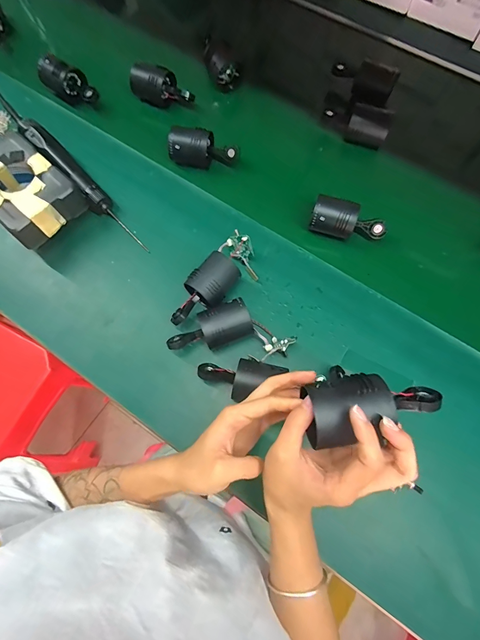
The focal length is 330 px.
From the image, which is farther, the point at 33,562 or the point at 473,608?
the point at 473,608

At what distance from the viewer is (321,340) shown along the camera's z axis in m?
0.48

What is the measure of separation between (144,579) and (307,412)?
0.17 meters

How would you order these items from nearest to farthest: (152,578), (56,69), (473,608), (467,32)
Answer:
(152,578), (473,608), (56,69), (467,32)

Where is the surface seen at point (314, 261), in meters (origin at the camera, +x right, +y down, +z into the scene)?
(0.118, -0.092, 0.520)

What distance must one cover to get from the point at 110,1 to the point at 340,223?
32.82 inches

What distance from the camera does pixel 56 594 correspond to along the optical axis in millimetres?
208

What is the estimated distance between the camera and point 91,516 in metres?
0.27

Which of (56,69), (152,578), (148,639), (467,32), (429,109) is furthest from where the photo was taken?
(429,109)

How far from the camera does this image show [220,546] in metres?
0.34

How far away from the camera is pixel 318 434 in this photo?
261mm

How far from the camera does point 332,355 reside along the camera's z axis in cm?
47.1

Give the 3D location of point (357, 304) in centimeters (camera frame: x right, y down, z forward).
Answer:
(17.5, -2.3, 49.1)

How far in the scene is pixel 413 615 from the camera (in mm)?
395

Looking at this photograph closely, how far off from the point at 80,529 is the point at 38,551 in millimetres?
33

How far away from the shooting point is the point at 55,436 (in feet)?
3.67

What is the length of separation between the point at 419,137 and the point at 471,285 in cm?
40.8

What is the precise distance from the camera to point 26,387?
2.453ft

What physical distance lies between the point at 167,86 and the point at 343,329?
21.52 inches

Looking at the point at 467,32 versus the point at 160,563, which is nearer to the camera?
the point at 160,563

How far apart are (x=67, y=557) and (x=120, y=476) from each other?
0.403ft

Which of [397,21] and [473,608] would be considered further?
[397,21]

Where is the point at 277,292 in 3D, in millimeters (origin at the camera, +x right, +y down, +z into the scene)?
(57, -42, 504)
